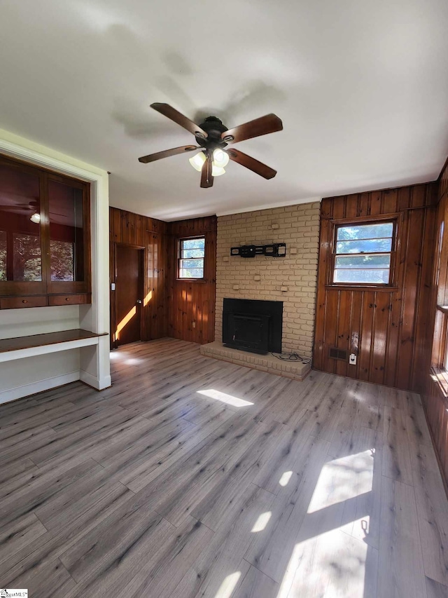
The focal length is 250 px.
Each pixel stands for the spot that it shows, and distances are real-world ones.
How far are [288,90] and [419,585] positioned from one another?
282cm

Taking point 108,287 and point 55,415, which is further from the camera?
point 108,287

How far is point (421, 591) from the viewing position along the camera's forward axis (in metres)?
1.21

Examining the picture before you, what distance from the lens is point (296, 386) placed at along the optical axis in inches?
136

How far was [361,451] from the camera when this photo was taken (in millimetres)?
2188

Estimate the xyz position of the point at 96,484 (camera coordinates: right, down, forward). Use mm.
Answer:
(-885, 1292, 1774)

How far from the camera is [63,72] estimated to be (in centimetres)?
156

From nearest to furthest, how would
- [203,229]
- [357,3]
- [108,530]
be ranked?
[357,3]
[108,530]
[203,229]

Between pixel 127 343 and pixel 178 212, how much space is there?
113 inches

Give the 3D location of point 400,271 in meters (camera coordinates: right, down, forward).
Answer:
(2.33, -0.36, 3.36)

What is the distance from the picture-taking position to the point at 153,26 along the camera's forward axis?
49.5 inches

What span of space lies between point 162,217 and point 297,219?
285 cm

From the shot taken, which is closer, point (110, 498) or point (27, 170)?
point (110, 498)

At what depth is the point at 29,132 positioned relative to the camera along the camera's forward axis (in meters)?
2.29

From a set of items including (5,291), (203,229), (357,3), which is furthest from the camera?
(203,229)

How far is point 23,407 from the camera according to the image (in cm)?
274

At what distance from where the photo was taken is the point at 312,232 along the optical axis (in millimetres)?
3932

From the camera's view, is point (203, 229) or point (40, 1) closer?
point (40, 1)

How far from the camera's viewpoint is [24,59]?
147 centimetres

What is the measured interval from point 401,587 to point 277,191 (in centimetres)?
379

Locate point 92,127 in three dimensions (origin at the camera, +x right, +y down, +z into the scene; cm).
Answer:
(-111, -144, 215)

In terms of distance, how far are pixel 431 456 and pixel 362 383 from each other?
149 centimetres

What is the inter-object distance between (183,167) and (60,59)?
1437 millimetres
